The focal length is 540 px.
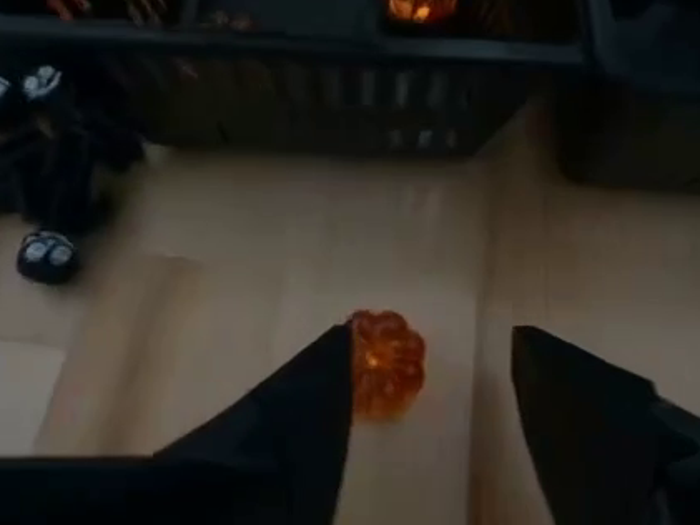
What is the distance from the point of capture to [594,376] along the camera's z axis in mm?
78

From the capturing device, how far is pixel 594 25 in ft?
0.310

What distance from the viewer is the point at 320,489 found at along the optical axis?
2.94 inches

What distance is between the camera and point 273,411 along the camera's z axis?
0.070 metres

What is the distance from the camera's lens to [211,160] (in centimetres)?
14.8

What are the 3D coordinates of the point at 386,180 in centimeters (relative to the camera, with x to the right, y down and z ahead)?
(1.0, -2.2, 14.5)

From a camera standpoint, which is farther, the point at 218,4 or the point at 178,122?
the point at 218,4

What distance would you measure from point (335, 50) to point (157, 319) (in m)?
0.074

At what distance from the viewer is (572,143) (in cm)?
12.9

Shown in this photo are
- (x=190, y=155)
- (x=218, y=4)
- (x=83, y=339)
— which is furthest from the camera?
(x=218, y=4)

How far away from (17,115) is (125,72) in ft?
0.182

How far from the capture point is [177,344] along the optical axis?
0.128m

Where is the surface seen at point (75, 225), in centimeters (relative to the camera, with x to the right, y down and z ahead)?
(-6.4, -0.9, 13.1)

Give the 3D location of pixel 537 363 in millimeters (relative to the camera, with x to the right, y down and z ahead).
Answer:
(32, 17, 89)

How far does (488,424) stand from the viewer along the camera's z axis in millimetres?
119

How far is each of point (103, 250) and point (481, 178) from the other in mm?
98

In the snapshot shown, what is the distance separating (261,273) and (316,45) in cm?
5.8

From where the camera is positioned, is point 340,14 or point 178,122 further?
point 340,14

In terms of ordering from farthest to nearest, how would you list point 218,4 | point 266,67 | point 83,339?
point 218,4 → point 83,339 → point 266,67

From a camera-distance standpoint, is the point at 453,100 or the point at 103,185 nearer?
the point at 453,100

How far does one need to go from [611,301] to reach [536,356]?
5.2cm

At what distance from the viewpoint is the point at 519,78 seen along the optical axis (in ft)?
0.334
